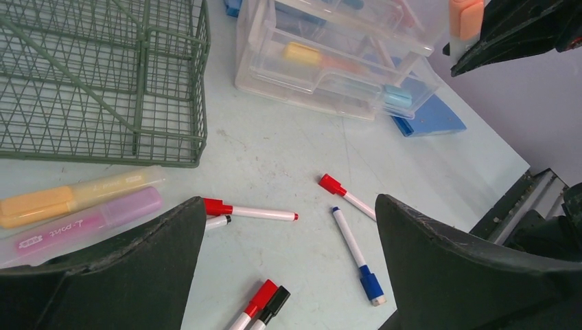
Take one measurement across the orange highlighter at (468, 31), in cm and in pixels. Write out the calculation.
True span ≈ 2.5 cm
Endpoints: (449, 31), (480, 31)
Apparent span = 480 − 449 = 31 px
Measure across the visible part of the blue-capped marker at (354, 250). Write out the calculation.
True span ≈ 11.1 cm
Endpoints: (334, 207), (380, 304)
Apparent span = √((380 − 334)² + (304 − 207)²) = 107 px
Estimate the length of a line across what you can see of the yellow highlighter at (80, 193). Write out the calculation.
True span ≈ 2.2 cm
Endpoints: (78, 183), (84, 208)
Apparent span = √((84 − 78)² + (208 − 183)²) = 26 px
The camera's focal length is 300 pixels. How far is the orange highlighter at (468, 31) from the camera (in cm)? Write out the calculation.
Depth = focal length × true span / apparent span = 300 × 2.5 / 31 = 24.2 cm
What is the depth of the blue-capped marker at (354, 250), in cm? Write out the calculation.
Depth = focal length × true span / apparent span = 300 × 11.1 / 107 = 31.1 cm
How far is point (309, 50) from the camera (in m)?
0.335
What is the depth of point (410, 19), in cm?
37.3
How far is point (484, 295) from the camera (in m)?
0.065
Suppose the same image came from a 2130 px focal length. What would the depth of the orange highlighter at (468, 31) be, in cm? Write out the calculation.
Depth = focal length × true span / apparent span = 2130 × 2.5 / 31 = 171.8 cm
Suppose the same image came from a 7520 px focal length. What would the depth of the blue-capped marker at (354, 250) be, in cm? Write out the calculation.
Depth = focal length × true span / apparent span = 7520 × 11.1 / 107 = 780.1 cm
